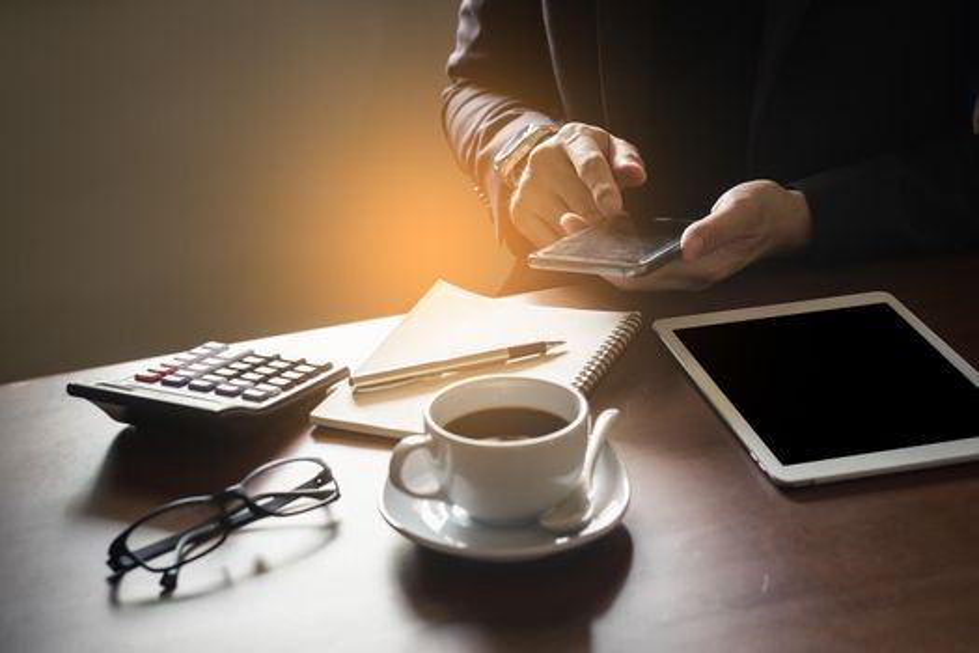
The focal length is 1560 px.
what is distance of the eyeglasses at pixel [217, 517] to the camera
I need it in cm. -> 88.4 centimetres
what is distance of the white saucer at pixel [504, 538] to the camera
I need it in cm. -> 83.4 centimetres
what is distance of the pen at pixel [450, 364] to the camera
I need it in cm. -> 103.0 centimetres
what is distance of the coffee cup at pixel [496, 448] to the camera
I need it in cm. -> 81.7 centimetres
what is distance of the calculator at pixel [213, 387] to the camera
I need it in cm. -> 99.8 centimetres
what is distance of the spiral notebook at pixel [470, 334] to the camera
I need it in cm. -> 109.4 centimetres
